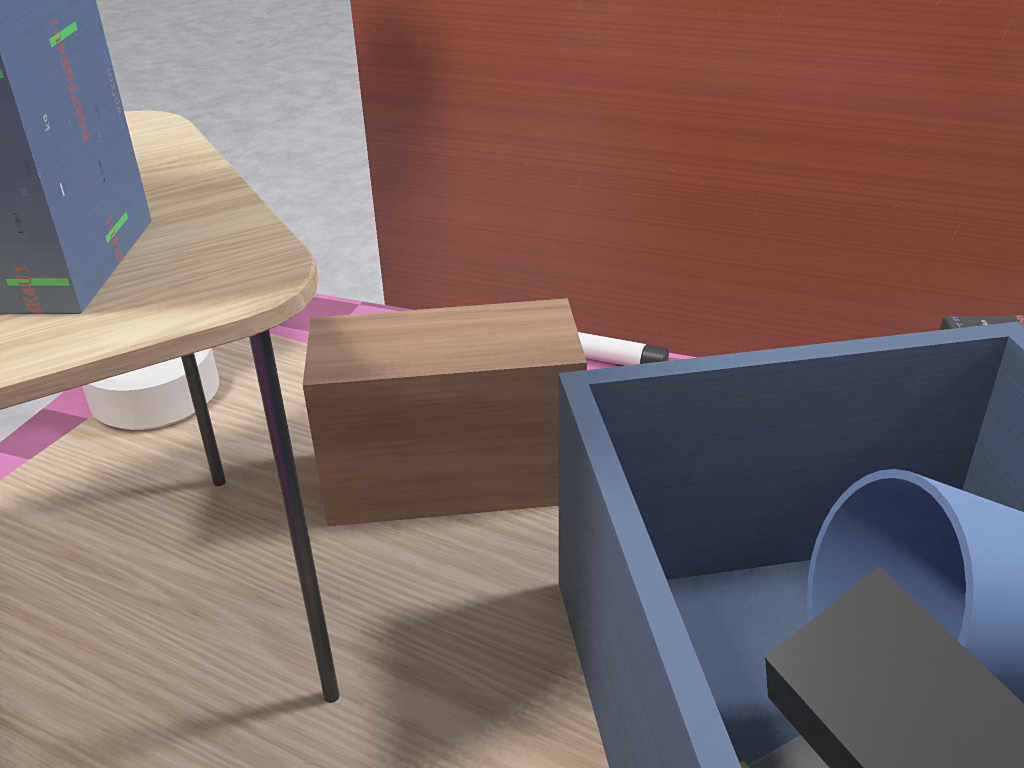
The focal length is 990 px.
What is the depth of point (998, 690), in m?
0.261
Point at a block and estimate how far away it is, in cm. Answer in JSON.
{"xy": [438, 409], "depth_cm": 47.3}
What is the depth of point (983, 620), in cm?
29.6
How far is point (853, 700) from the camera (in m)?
0.268
